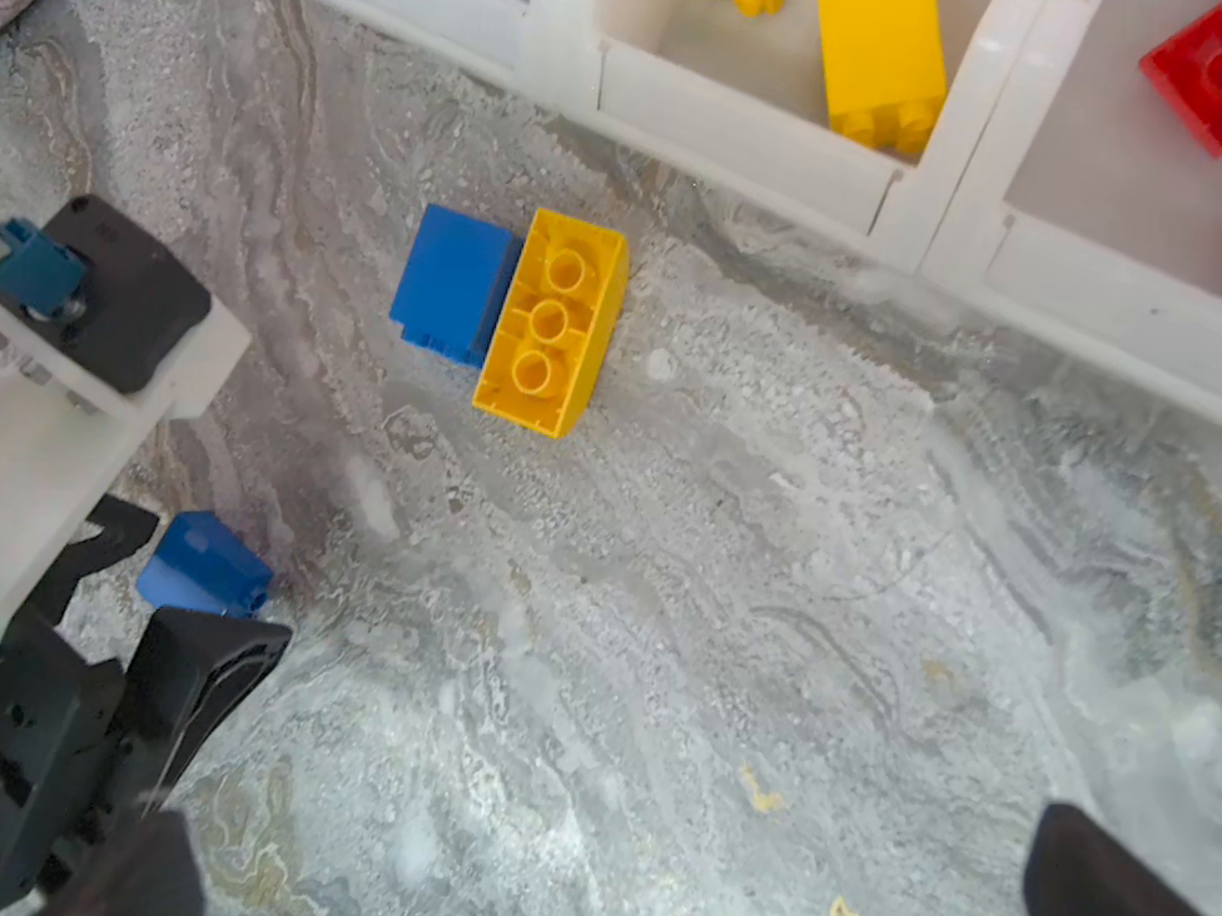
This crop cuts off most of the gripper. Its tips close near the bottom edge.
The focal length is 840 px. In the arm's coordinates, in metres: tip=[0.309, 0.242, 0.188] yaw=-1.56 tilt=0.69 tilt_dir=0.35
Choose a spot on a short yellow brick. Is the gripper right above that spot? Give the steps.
Short yellow brick: pixel (887, 76)
Going straight down, the gripper lands at: (752, 663)
Error right in the picture ≈ 0.045 m
Error up in the picture ≈ 0.155 m
Picture right, in the arm's axes = (cos(yaw), sin(yaw)) = (cos(-1.56), sin(-1.56)) = (0.011, -1.000)
Picture up, in the arm's axes = (-sin(yaw), cos(yaw)) = (1.000, 0.011)
Move = error right × picture right + error up × picture up = 0.045 × (0.011, -1.000) + 0.155 × (1.000, 0.011) = (0.155, -0.043) m
New position = tip + move = (0.309, 0.242) + (0.155, -0.043) = (0.464, 0.199) m
Distance to move = √(0.155² + (-0.043)²) = 0.161 m
Lined up (within 0.02 m)? 0.161 ≥ 0.02, so no
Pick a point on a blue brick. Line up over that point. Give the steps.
Blue brick: pixel (461, 264)
Going straight down, the gripper lands at: (752, 663)
Error right in the picture ≈ -0.087 m
Error up in the picture ≈ 0.115 m
Picture right, in the arm's axes = (cos(yaw), sin(yaw)) = (cos(-1.56), sin(-1.56)) = (0.011, -1.000)
Picture up, in the arm's axes = (-sin(yaw), cos(yaw)) = (1.000, 0.011)
Move = error right × picture right + error up × picture up = -0.087 × (0.011, -1.000) + 0.115 × (1.000, 0.011) = (0.114, 0.088) m
New position = tip + move = (0.309, 0.242) + (0.114, 0.088) = (0.423, 0.330) m
Distance to move = √(0.114² + 0.088²) = 0.144 m
Lined up before the move (within 0.02 m)? 0.144 ≥ 0.02, so no
